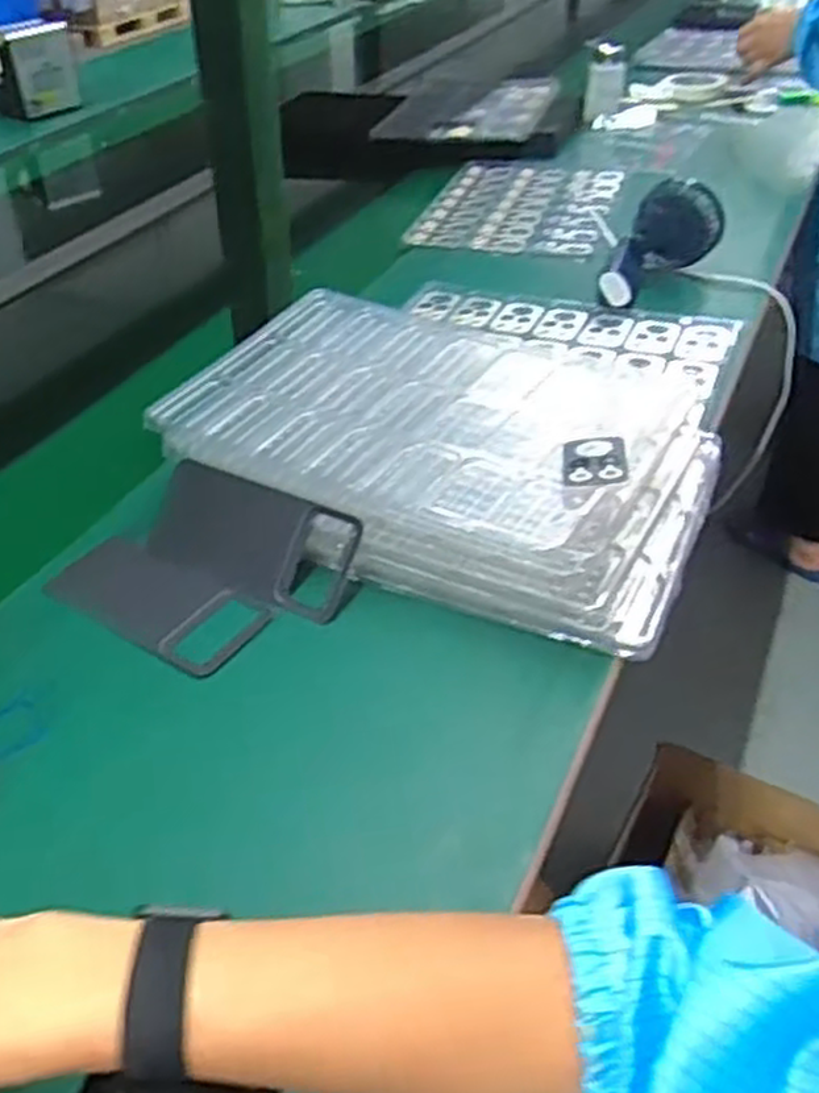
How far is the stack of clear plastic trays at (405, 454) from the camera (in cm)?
66.5
